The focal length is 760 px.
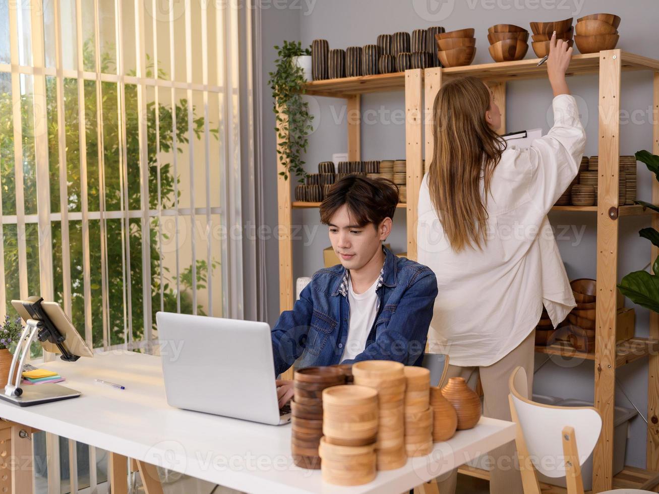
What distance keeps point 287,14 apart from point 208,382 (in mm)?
3009

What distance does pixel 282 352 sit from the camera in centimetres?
219

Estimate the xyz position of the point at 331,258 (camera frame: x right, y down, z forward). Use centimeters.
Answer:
(1, 6, 377)

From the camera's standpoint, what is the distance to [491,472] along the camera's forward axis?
106 inches

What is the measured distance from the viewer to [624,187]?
9.66 feet

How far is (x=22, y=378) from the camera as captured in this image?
2274 mm

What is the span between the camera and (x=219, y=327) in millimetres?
1691

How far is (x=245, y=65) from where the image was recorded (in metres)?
4.04

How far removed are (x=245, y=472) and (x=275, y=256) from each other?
285 cm

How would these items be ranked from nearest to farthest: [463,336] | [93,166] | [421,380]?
1. [421,380]
2. [463,336]
3. [93,166]

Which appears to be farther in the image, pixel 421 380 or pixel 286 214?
pixel 286 214

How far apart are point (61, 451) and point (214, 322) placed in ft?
6.43

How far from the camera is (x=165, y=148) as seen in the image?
366cm

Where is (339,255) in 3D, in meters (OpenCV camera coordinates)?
(0.03, 0.02, 2.15)

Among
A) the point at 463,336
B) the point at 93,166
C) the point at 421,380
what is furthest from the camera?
the point at 93,166

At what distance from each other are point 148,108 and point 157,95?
0.27 feet

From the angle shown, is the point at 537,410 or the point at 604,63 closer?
the point at 537,410

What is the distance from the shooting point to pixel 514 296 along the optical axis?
272cm

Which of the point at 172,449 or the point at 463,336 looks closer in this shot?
the point at 172,449

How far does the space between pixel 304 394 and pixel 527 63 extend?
6.66 feet

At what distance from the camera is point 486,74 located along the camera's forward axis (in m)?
3.31

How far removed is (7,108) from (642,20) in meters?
2.61

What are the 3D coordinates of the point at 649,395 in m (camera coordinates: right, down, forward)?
(1.35, 0.63, 3.23)
